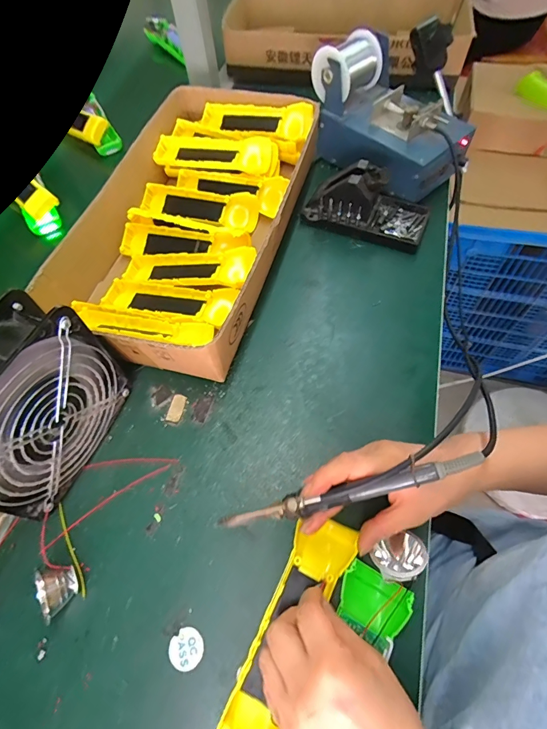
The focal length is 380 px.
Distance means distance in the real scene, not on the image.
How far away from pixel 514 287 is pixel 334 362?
2.245 ft

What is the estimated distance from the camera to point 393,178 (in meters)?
0.510

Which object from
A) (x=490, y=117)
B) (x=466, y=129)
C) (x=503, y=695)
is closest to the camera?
(x=503, y=695)

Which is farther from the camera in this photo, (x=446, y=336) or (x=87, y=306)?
(x=446, y=336)

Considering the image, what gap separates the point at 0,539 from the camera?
345mm

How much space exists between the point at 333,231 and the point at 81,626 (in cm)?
50.3

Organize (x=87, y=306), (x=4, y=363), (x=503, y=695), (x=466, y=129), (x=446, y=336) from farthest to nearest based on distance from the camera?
(x=446, y=336) → (x=466, y=129) → (x=87, y=306) → (x=4, y=363) → (x=503, y=695)

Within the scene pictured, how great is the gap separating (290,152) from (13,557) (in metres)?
0.570

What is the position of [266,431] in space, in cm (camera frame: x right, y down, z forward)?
(-0.7, 6.8, 38.3)

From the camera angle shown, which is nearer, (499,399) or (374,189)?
(374,189)

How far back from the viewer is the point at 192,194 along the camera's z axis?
515 millimetres

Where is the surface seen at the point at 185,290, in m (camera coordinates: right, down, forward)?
(-0.102, -0.086, 0.435)

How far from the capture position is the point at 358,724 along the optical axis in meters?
0.200

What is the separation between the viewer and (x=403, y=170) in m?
0.491

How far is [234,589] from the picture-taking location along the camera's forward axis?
1.052ft

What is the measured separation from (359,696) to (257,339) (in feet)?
1.036

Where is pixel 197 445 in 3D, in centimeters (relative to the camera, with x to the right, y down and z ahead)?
(-7.6, 8.1, 38.0)

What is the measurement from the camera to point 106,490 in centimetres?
36.1

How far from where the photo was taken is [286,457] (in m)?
0.370

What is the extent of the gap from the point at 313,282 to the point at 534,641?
0.379 metres

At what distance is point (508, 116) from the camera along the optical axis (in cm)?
77.9

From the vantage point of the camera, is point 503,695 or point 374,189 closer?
point 503,695

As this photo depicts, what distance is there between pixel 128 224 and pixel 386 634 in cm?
51.1
